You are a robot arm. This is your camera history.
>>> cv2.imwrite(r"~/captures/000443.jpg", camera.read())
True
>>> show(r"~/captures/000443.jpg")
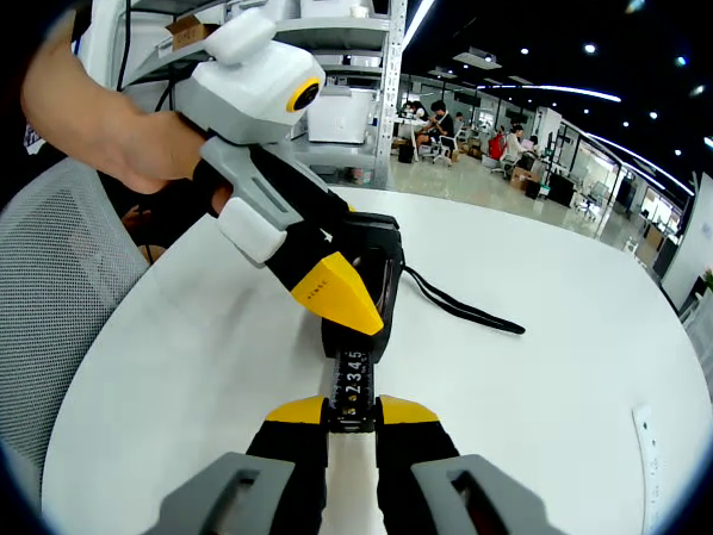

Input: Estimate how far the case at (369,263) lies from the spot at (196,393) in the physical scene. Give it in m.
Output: 0.151
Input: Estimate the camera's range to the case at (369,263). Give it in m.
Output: 0.156
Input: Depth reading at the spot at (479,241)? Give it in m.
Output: 0.334
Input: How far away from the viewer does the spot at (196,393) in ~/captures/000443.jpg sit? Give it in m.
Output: 0.133
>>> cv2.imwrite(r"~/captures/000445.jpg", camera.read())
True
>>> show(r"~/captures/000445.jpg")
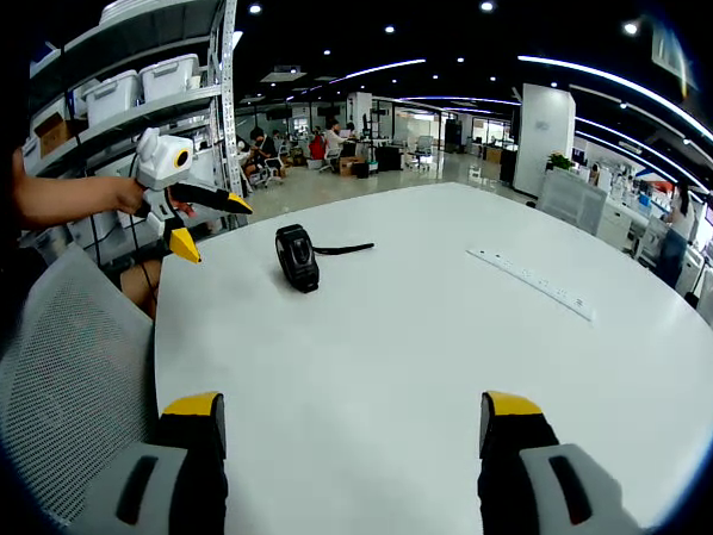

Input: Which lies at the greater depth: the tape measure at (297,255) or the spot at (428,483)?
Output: tape measure at (297,255)
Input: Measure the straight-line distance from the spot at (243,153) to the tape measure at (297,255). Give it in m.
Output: 4.347
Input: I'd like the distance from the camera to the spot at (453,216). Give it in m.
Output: 0.667
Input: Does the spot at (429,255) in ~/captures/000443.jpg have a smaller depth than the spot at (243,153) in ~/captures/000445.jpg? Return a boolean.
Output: True
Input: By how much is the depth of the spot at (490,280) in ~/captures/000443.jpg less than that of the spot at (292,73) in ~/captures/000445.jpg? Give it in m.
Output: 3.694
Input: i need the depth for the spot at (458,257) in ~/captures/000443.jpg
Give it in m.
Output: 0.293
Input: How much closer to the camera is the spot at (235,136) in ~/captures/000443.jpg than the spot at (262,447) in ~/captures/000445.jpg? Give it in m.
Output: 0.056
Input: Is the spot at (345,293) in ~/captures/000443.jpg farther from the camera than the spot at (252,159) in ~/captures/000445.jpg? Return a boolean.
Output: False
